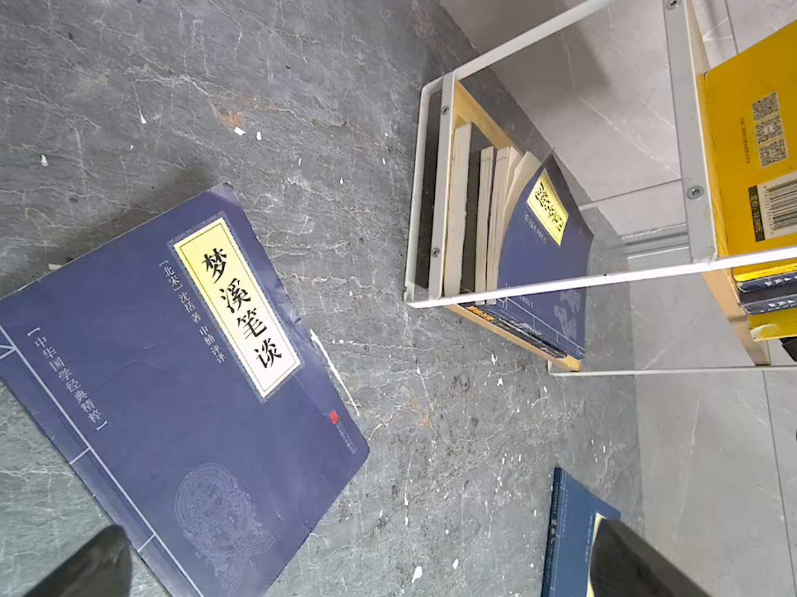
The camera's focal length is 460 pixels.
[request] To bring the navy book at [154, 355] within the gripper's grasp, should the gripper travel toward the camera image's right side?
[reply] no
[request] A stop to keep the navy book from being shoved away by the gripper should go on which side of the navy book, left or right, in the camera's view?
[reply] left
